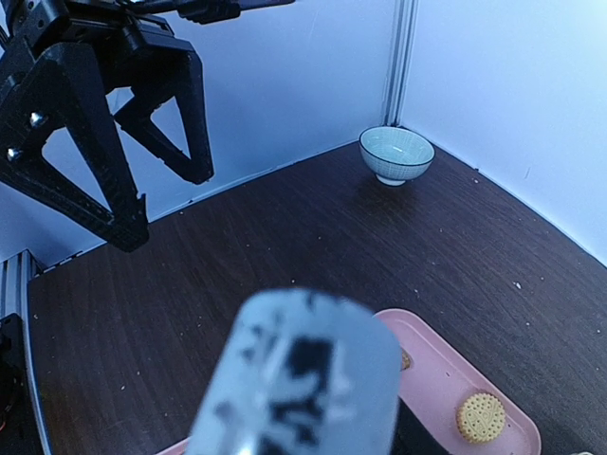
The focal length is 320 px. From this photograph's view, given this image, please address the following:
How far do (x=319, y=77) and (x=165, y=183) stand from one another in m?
0.300

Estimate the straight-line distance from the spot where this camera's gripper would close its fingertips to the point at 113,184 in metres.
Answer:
0.098

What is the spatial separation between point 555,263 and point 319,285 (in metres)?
0.341

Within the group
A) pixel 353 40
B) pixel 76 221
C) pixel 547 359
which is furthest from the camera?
pixel 353 40

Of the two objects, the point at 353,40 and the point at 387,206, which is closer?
the point at 387,206

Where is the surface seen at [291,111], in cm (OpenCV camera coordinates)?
(-2.7, -18.9, 51.1)

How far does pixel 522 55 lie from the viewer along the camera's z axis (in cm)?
37.7

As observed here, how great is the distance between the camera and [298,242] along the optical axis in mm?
383

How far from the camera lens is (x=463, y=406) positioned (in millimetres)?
229

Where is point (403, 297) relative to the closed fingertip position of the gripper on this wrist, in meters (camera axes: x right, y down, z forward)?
(0.101, 0.022, 0.238)

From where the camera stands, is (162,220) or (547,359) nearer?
(547,359)

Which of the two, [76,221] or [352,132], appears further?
[352,132]

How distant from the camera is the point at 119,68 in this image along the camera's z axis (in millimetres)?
120

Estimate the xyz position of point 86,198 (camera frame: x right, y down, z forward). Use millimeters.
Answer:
(-87, -11, 106)

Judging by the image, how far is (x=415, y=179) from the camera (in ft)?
1.589

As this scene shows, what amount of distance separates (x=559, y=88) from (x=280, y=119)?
45.3 cm

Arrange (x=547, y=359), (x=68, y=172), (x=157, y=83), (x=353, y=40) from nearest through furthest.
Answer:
1. (x=157, y=83)
2. (x=547, y=359)
3. (x=68, y=172)
4. (x=353, y=40)

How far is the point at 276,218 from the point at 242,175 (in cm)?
15.1

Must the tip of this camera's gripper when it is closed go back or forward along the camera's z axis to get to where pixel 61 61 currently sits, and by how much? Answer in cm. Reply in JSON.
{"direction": "back", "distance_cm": 2.6}

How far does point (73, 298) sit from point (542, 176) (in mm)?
705

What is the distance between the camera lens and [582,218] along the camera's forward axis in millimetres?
393

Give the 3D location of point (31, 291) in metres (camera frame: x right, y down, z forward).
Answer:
(-0.358, 0.086, 0.303)

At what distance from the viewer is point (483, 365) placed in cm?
26.8

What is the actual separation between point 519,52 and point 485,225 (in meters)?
0.284

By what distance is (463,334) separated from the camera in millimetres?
295

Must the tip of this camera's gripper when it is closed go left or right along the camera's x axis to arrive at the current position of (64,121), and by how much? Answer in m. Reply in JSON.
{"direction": "left", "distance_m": 0.080}

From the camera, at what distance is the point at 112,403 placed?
0.750ft
